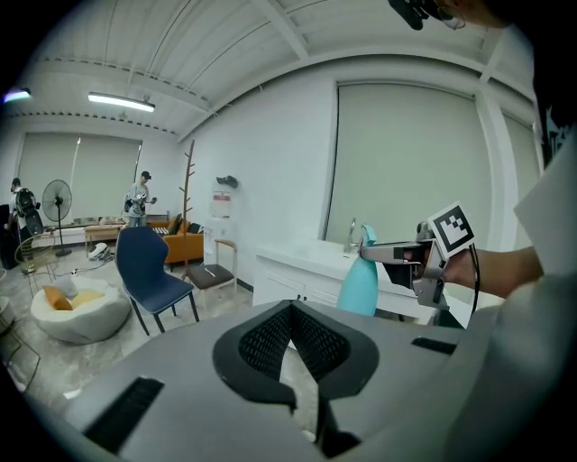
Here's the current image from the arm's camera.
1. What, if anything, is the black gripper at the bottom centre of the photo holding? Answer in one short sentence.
It does not appear to be holding anything.
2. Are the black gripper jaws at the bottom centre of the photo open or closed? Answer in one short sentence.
The jaws look closed, with their tips together.
3. what is distance of the spot seen at (289, 270) to the camera
Give it in inches. Round it. Digits only.
28
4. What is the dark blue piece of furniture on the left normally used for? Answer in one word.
Sitting
